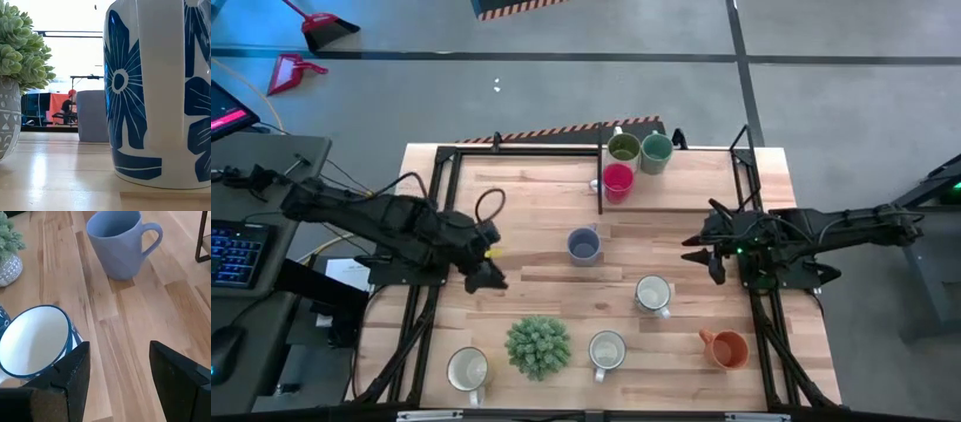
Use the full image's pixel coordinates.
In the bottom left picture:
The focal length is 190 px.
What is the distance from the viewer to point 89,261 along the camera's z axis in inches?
16.02

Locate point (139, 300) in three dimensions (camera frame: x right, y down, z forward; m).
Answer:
(0.058, -0.027, 0.323)

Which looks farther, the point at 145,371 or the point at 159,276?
the point at 159,276

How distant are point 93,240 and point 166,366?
254 millimetres

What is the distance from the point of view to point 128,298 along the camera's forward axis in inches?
13.03

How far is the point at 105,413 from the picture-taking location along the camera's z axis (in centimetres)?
24.1

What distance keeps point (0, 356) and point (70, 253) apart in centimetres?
31.1

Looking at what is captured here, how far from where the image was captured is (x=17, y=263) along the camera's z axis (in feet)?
1.342

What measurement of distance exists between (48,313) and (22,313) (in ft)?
0.102

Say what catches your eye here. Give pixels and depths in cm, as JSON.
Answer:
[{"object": "blue-grey mug", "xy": [120, 243], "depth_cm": 28.1}]

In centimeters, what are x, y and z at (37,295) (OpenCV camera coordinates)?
(-14.0, -4.3, 38.8)

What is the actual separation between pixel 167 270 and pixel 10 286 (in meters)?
0.338

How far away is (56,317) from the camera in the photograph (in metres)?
0.214

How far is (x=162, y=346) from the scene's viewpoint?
9.7 centimetres

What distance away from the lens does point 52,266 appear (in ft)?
1.404

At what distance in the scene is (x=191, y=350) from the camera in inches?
10.17

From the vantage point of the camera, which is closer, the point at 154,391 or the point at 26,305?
the point at 154,391

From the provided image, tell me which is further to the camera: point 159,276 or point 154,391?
point 159,276
